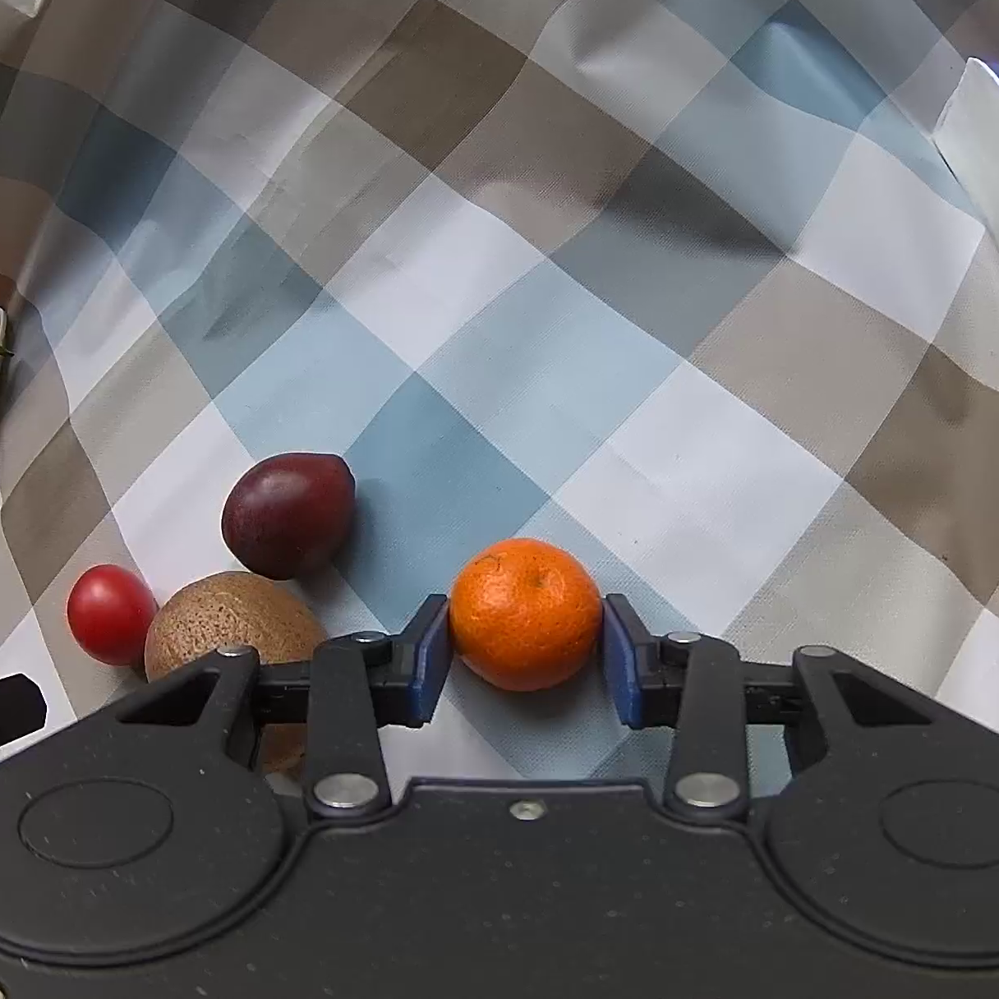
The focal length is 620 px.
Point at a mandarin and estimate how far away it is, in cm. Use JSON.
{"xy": [525, 613], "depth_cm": 11.8}
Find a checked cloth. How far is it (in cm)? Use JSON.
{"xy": [605, 301], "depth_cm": 19.2}
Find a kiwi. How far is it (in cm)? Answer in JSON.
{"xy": [232, 621], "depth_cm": 13.1}
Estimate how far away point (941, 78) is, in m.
0.187
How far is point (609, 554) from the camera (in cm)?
16.3
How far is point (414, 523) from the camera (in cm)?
17.4
